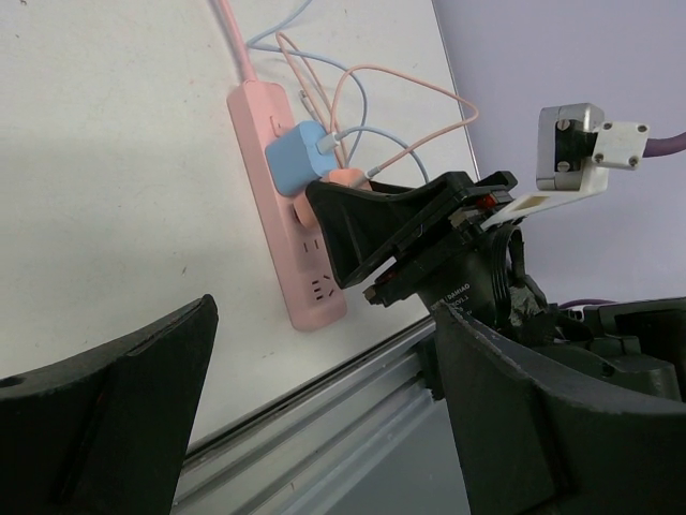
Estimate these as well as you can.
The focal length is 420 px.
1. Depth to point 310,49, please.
Around 42.6 centimetres.
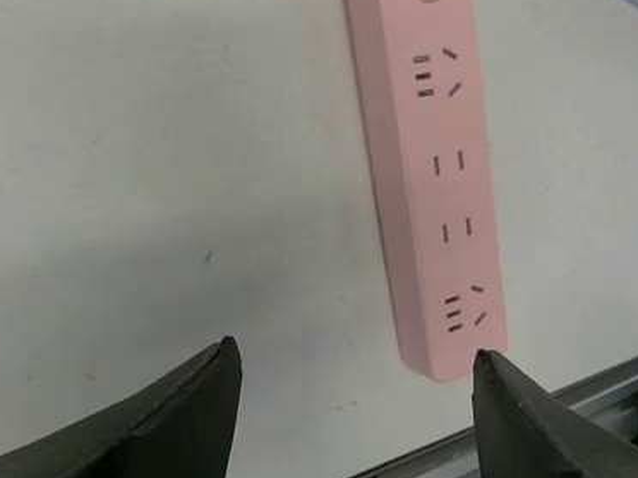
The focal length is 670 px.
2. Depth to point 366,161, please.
Around 28.7 centimetres.
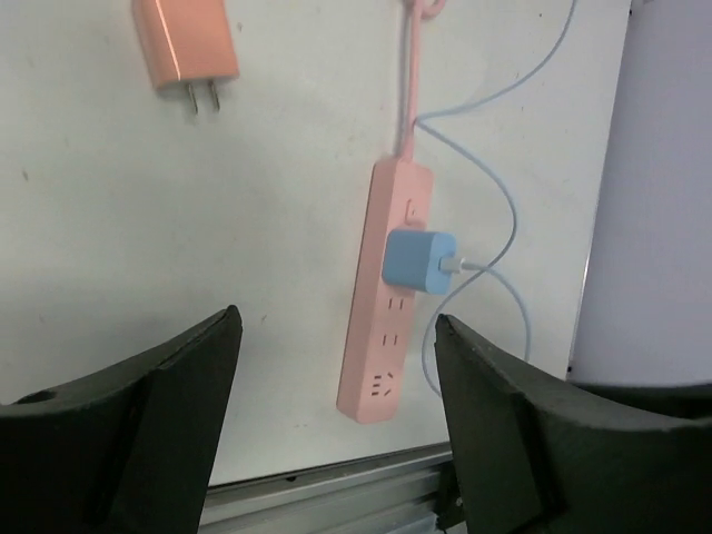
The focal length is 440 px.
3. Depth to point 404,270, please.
Around 30.3 centimetres.
